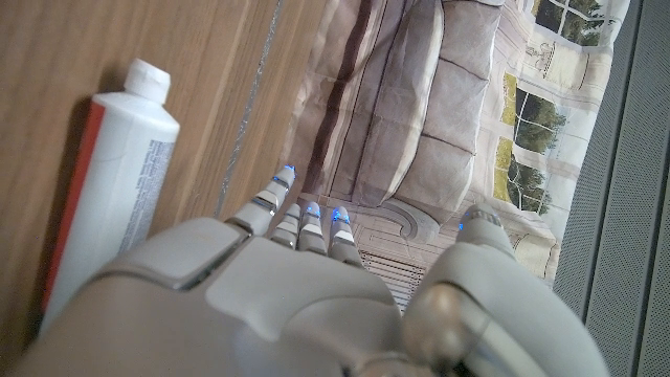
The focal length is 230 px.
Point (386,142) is 23.6 cm above the table.
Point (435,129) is 34.2 cm above the table.
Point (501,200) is 54.6 cm above the table.
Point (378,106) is 19.7 cm above the table.
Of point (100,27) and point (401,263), point (401,263) is higher.
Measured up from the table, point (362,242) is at 26.1 cm.
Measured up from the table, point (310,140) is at 6.2 cm.
